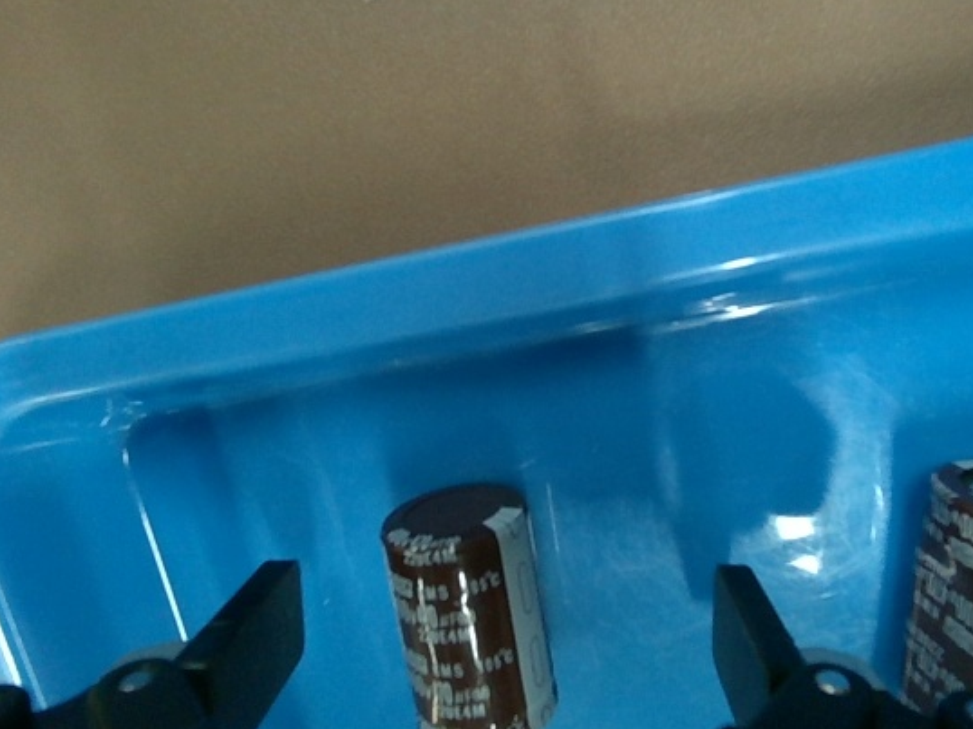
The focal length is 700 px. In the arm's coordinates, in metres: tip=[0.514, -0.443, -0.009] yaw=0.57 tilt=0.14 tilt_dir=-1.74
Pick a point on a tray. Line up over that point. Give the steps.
Tray: pixel (509, 313)
Spot straight below the gripper: (507, 601)
Error right in the picture ~ 0.008 m
Error up in the picture ~ 0.074 m
Picture right, in the arm's axes = (cos(yaw), sin(yaw)) = (cos(0.57), sin(0.57)) = (0.842, 0.540)
Picture up, in the arm's axes = (-sin(yaw), cos(yaw)) = (-0.540, 0.842)
Move = error right * picture right + error up * picture up = 0.008 * (0.842, 0.540) + 0.074 * (-0.540, 0.842) = (-0.033, 0.067) m
Target = tip + move = (0.514, -0.443) + (-0.033, 0.067) = (0.481, -0.376) m
Length of the move = sqrt((-0.033)**2 + 0.067**2) = 0.075 m
Lined up to begin with (within 0.02 m)? 0.075 >= 0.02, so no
